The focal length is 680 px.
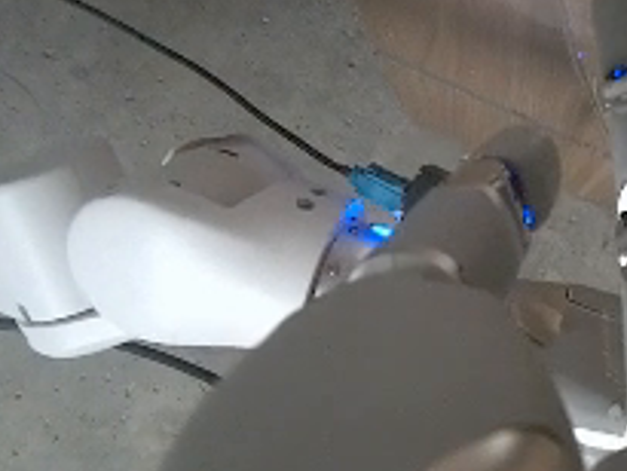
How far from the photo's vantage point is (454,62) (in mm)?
488

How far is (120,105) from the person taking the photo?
881mm

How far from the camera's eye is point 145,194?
31.3 cm

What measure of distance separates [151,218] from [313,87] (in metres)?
0.539

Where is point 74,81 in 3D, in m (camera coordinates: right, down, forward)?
(-0.236, -0.155, 0.895)

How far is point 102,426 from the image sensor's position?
838mm

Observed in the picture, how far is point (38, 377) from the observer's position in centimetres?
85.6

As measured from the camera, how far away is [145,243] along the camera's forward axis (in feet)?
1.018

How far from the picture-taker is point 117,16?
2.882 ft

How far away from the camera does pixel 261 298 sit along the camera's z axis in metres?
0.300

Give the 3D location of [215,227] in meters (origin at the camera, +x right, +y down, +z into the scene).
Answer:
(-0.034, -0.003, 0.304)

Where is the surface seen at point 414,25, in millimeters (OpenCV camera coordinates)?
(66, -129, 463)

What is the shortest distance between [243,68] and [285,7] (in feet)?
0.260

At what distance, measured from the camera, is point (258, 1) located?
840 mm
